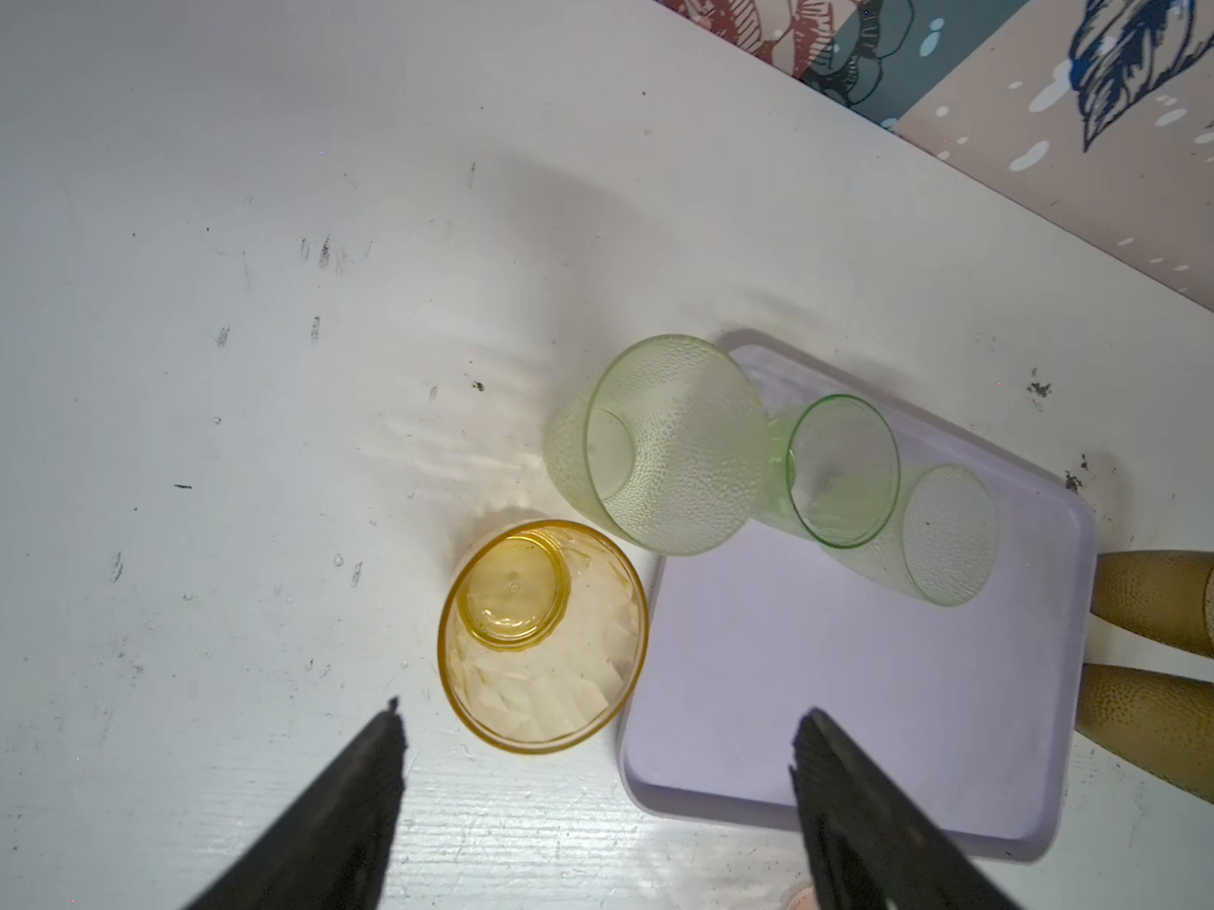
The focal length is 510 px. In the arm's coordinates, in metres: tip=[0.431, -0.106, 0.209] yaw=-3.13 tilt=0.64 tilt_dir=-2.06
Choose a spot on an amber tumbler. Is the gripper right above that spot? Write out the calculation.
Amber tumbler: at (542, 638)
Where the gripper would land: (471, 576)
Offset right in the picture ≈ 0.038 m
Offset up in the picture ≈ -0.033 m
Picture right, in the arm's axes = (cos(yaw), sin(yaw)) = (cos(-3.13), sin(-3.13)) = (-1.000, -0.012)
Picture up, in the arm's axes = (-sin(yaw), cos(yaw)) = (0.012, -1.000)
Move = offset right × picture right + offset up × picture up = 0.038 × (-1.000, -0.012) + (-0.033) × (0.012, -1.000) = (-0.038, 0.033) m
Target = tip + move = (0.431, -0.106) + (-0.038, 0.033) = (0.393, -0.073) m
Length of the move = √((-0.038)² + 0.033²) = 0.050 m
Lined up (within 0.02 m)? 0.050 ≥ 0.02, so no
